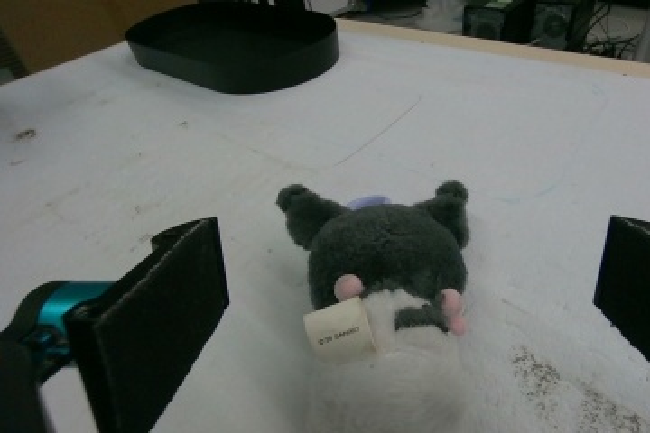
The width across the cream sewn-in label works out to 1.7 centimetres.
